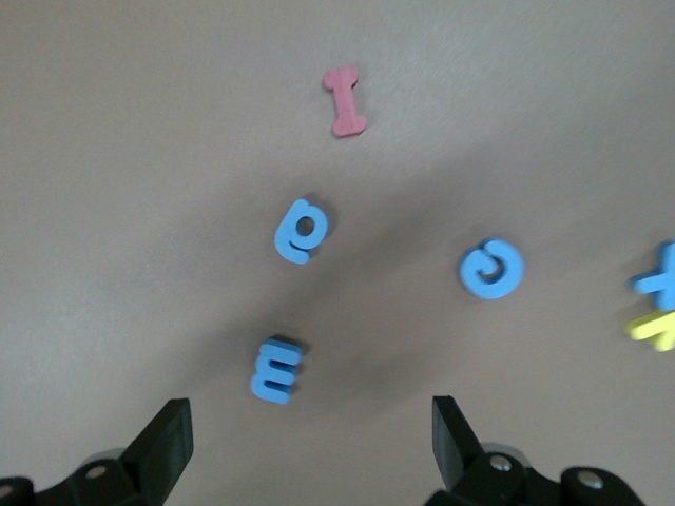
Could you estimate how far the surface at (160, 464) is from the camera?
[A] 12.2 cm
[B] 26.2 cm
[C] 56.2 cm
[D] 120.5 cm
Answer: [A] 12.2 cm
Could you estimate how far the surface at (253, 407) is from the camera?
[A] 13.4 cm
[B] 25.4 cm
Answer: [B] 25.4 cm
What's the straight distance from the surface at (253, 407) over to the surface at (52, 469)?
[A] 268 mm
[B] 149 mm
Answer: [B] 149 mm
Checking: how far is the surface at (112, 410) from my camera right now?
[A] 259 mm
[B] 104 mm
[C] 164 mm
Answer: [A] 259 mm
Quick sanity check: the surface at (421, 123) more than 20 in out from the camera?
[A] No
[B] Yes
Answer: [A] No
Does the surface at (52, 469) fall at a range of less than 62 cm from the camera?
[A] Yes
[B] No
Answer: [A] Yes
